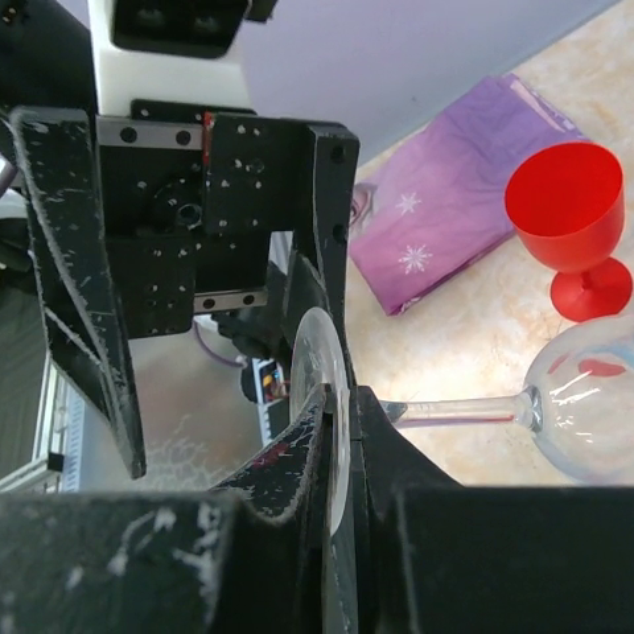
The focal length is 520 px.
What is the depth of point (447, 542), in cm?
3.2
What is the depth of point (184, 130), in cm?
19.5
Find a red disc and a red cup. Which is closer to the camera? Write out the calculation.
Red disc: pixel (595, 293), depth ≈ 49.2 cm
Red cup: pixel (565, 190), depth ≈ 41.4 cm
Comparison: 41.4 < 49.2
Closer: red cup
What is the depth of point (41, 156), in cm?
15.9
